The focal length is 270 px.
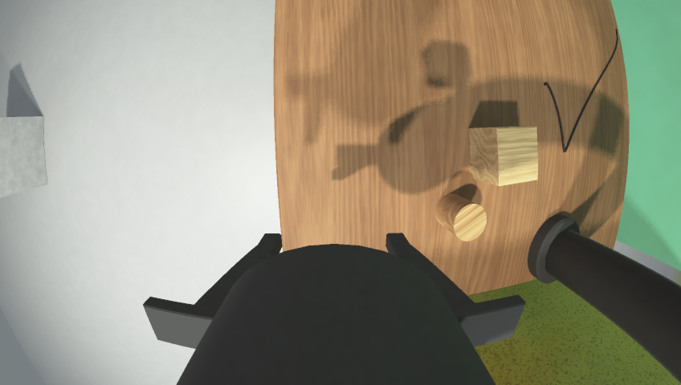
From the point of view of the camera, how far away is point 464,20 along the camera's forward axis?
207 millimetres

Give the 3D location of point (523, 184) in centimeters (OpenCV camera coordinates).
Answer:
(20.2, -0.9, 24.5)

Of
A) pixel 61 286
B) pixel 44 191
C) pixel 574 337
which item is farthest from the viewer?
pixel 61 286

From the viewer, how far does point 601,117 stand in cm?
23.4

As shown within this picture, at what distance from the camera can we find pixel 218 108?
0.878m

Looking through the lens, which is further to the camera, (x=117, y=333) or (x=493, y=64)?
(x=117, y=333)

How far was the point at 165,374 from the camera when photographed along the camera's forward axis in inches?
44.91

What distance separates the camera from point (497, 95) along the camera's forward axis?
0.736ft

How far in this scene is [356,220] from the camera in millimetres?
242

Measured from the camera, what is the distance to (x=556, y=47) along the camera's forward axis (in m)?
0.214

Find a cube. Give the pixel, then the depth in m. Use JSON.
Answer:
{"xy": [503, 154], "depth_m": 0.187}

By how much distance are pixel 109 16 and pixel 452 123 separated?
1549 mm

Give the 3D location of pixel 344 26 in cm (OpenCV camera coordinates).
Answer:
(0.4, -14.9, 20.6)

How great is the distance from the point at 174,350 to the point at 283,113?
156.4 cm

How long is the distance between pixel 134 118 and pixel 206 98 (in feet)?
1.219

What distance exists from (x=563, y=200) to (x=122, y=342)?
2.096m

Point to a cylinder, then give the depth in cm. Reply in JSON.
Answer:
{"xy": [461, 216], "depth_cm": 20.3}

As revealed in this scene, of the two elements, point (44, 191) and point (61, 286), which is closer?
point (44, 191)

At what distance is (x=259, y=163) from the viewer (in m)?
0.928
